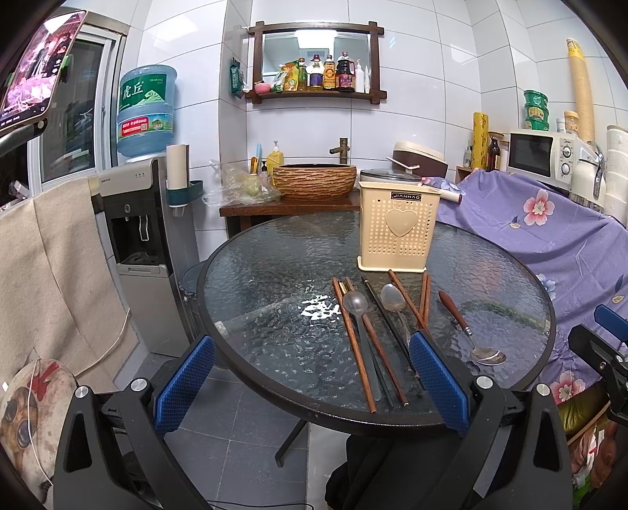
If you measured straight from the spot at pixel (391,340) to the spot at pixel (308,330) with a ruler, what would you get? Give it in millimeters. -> Approximately 106 mm.
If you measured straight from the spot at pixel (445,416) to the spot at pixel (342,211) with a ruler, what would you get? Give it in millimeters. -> Approximately 832 mm.
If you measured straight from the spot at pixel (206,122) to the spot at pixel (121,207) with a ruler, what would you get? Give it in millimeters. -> Approximately 499 mm.
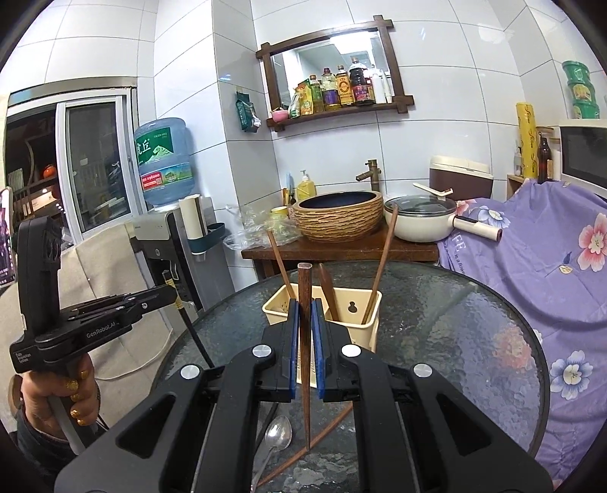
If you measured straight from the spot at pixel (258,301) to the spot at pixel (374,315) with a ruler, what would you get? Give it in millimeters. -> Approximately 422 mm.
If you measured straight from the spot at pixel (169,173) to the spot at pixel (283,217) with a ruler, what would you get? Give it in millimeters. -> Approximately 563 mm.
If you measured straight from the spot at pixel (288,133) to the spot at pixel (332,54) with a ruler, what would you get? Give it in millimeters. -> Approximately 525 mm.
